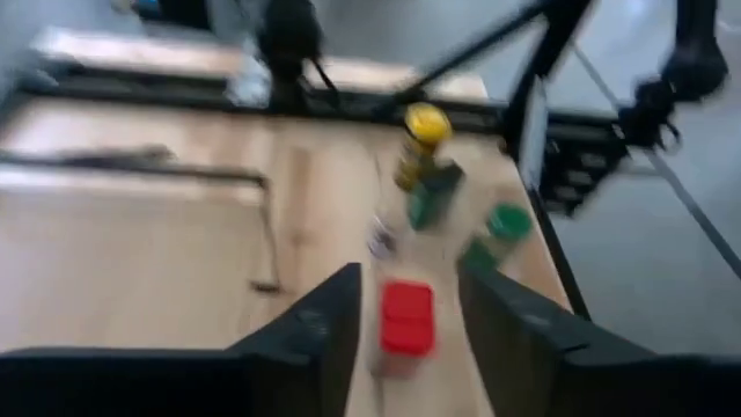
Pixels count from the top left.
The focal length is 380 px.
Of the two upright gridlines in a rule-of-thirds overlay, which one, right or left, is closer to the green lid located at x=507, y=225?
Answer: right
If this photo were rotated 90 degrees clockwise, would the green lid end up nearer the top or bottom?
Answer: bottom
